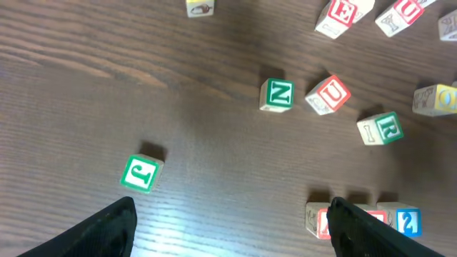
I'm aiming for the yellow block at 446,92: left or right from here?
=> Right
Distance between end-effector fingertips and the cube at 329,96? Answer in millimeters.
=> ~202 millimeters
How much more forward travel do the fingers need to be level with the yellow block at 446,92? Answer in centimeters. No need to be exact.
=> ~19 centimeters
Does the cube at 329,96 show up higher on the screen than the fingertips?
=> Yes
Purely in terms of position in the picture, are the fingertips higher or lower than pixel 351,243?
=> Higher
